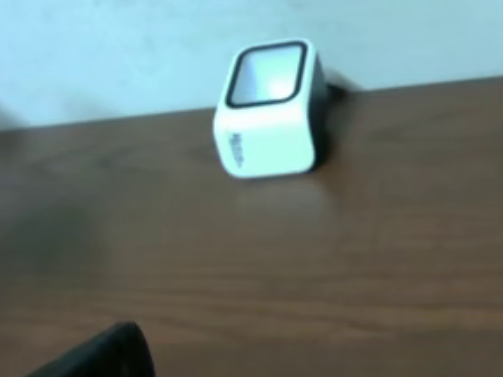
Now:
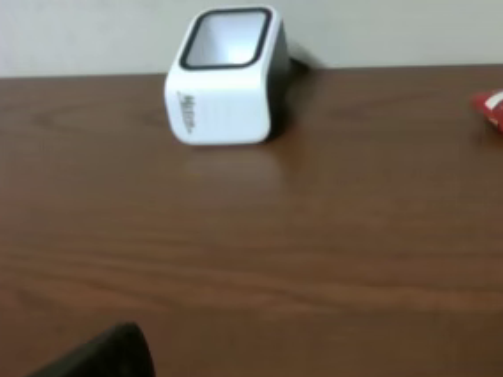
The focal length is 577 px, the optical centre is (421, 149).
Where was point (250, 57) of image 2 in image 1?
[290, 91]
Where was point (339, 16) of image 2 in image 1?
[370, 41]
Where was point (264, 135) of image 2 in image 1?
[309, 165]
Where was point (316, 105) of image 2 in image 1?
[355, 129]
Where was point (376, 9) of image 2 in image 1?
[406, 31]
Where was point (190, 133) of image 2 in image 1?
[240, 168]
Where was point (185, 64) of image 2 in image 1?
[230, 103]
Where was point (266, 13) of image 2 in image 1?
[302, 46]
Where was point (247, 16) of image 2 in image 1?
[284, 51]
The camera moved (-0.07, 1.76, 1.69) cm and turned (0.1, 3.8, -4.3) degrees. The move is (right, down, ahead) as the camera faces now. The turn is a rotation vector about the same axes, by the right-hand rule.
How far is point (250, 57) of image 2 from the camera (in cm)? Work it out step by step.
Same point in image 1: (290, 91)
Lens distortion: small
Without the rotation = (290, 91) rotated by (-0.1, -3.8, 4.3) degrees = (254, 80)
Parallax in y = 80 − 57 = 23 px
Pixels from centre = 80 − 149 = -69 px
Depth = (focal length × move down − pixels from centre × move ahead) ÷ parallax = (577 × 1.76 − (-69) × 1.69) ÷ 23 = (1015.52 − (-116.61)) ÷ 23 = 1132.13 ÷ 23 = 49.2 cm
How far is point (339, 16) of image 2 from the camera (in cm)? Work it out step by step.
Same point in image 1: (370, 41)
Lens distortion: small
Without the rotation = (370, 41) rotated by (-0.1, -3.8, 4.3) degrees = (340, 36)
Parallax in y = 36 − 16 = 20 px
Pixels from centre = 36 − 149 = -113 px
Depth = (focal length × move down − pixels from centre × move ahead) ÷ parallax = (577 × 1.76 − (-113) × 1.69) ÷ 20 = (1015.52 − (-190.97)) ÷ 20 = 1206.49 ÷ 20 = 60.3 cm
